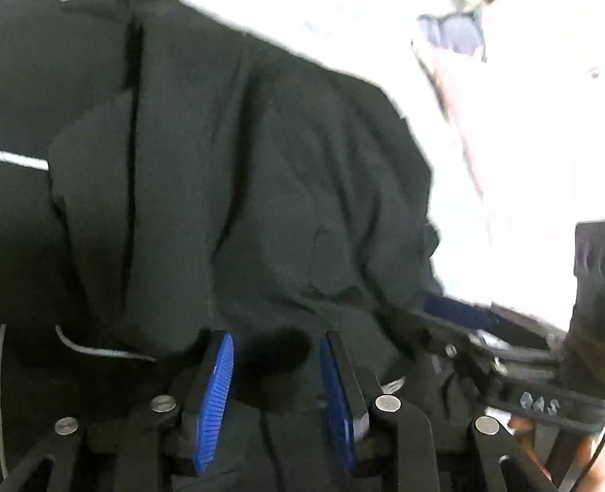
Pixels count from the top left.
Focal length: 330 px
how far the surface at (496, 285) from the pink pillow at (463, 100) ~42.9 cm.
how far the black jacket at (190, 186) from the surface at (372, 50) ~57.6 cm.
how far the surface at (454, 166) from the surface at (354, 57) ~30.3 cm.
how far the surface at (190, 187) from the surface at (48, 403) ~12.3 cm.
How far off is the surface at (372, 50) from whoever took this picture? ~55.5 cm.
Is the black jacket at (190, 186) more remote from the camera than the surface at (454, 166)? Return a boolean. False
